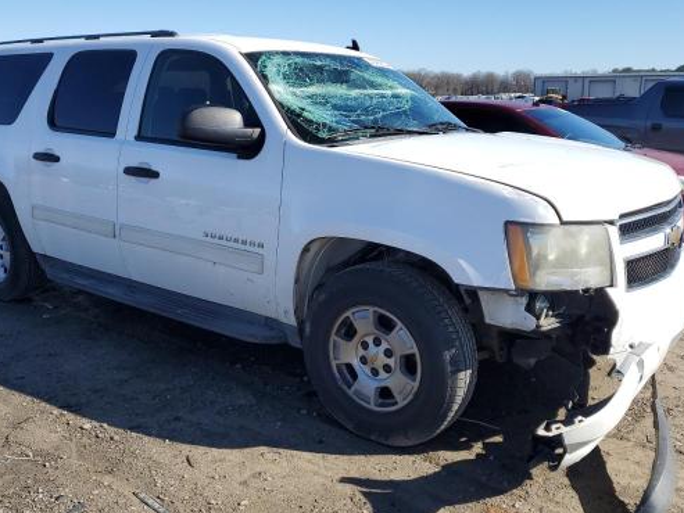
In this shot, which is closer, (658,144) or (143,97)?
(143,97)

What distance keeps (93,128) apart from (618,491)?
12.2ft

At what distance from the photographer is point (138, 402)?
13.1ft

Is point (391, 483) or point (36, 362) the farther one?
point (36, 362)

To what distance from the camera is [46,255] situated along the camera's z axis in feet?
17.4

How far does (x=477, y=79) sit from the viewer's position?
163 ft

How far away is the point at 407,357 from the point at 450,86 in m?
38.2

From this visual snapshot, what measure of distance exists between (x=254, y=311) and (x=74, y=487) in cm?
131

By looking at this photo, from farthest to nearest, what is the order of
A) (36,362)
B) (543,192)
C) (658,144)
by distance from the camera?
(658,144) > (36,362) > (543,192)

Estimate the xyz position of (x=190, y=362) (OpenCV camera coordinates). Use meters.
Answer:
(-0.96, 0.67, 4.57)

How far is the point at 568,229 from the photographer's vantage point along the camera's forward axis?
10.0ft

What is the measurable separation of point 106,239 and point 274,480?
2185 millimetres

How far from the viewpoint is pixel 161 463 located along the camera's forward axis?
3.37 m

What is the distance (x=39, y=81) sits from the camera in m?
5.20

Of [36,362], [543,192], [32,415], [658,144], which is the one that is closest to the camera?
[543,192]

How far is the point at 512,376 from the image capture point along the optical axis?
4.40 m

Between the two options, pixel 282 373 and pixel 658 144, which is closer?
pixel 282 373

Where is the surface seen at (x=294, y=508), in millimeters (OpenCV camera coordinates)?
(-197, 1050, 3034)

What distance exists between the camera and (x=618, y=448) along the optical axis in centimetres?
359

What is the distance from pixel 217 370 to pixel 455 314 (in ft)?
5.85

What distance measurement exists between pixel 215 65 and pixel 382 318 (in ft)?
5.95

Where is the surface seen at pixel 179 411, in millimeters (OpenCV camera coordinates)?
(-874, 833, 3897)

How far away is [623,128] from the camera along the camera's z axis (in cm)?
1096
